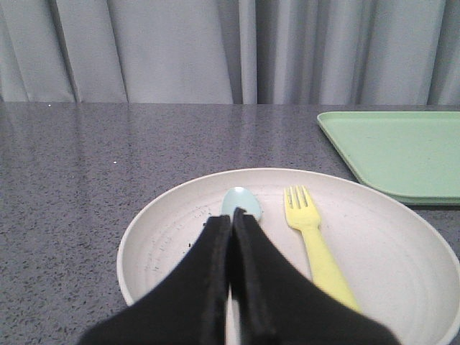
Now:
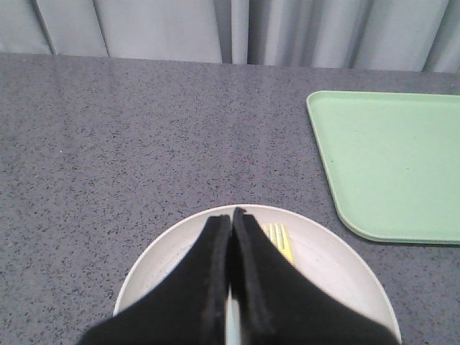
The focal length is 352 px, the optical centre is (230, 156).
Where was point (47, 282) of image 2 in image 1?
[50, 239]
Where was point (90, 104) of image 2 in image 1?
[109, 128]
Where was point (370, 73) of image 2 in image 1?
[376, 107]
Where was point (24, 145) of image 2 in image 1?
[42, 152]
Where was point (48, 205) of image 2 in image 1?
[59, 187]
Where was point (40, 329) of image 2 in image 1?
[37, 274]
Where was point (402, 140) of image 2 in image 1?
[418, 141]
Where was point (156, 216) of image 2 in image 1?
hidden
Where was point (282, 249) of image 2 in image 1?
[305, 206]
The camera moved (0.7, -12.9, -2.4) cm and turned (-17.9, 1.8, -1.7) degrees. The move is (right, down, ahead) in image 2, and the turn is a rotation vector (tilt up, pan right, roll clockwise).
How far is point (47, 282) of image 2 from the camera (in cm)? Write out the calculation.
In image 1: (50, 239)
Lens distortion: small
Without the rotation = (50, 239) rotated by (17.9, -1.8, 1.7) degrees = (39, 122)
Shift in y = 122 - 282 = -160 px
Pixels from centre = 122 - 156 = -34 px
Depth = (focal length * move down - pixels from centre * move ahead) / shift = (352 * (-12.9) - (-34) * (-2.4)) / (-160) = (-4540.8 - 81.6) / (-160) = -4622.4 / (-160) = 28.9 cm
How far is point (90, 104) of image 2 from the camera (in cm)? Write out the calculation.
In image 1: (109, 128)
Lens distortion: small
Without the rotation = (109, 128) rotated by (17.9, -1.8, 1.7) degrees = (89, 5)
Shift in y = 5 - 104 = -99 px
Pixels from centre = 5 - 156 = -151 px
Depth = (focal length * move down - pixels from centre * move ahead) / shift = (352 * (-12.9) - (-151) * (-2.4)) / (-99) = (-4540.8 - 362.4) / (-99) = -4903.2 / (-99) = 49.5 cm
